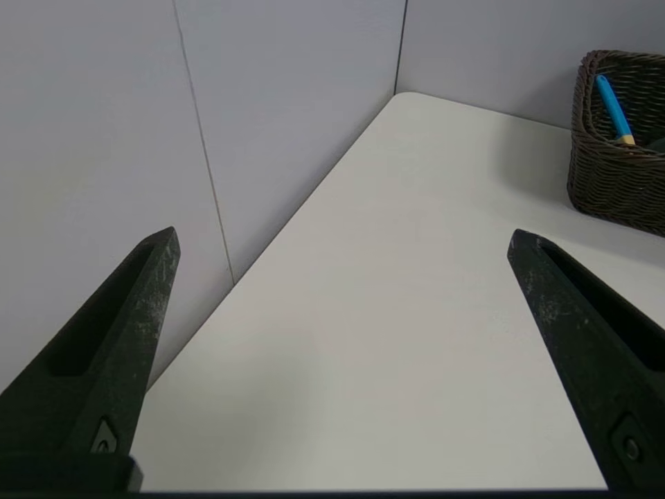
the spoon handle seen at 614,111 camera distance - 490 millimeters.
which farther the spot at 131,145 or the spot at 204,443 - The spot at 204,443.
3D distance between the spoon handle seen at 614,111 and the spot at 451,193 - 190 millimeters.
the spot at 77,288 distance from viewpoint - 246 millimeters.
